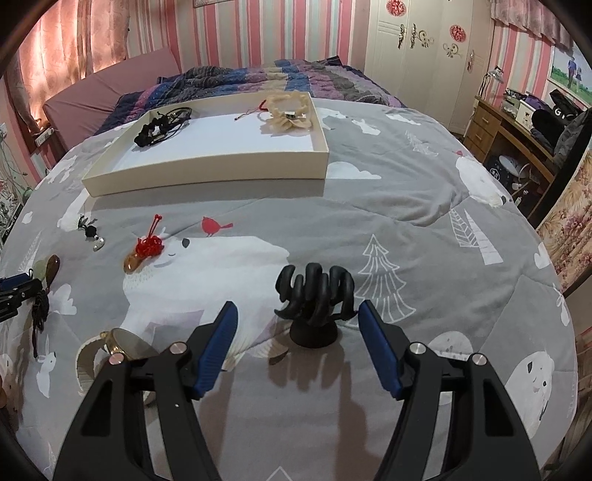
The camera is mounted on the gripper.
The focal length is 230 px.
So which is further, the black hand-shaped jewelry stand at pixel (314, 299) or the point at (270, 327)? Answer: point at (270, 327)
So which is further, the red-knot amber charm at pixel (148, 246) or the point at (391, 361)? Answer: red-knot amber charm at pixel (148, 246)
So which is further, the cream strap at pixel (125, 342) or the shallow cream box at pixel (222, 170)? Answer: shallow cream box
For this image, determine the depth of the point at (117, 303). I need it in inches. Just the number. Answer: 5.5
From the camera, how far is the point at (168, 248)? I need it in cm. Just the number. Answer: 17.6
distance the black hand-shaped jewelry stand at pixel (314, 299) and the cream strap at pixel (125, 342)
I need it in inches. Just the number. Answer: 4.6
